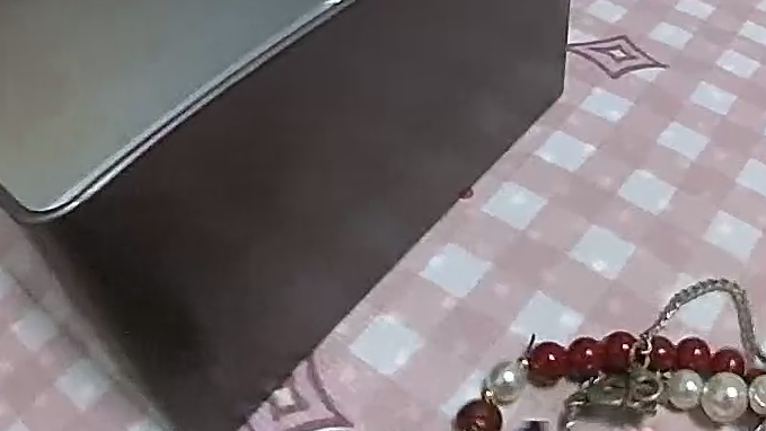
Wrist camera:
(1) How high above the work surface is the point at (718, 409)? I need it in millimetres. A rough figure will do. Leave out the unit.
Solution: 0
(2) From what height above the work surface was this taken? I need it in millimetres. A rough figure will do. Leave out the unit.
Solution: 123
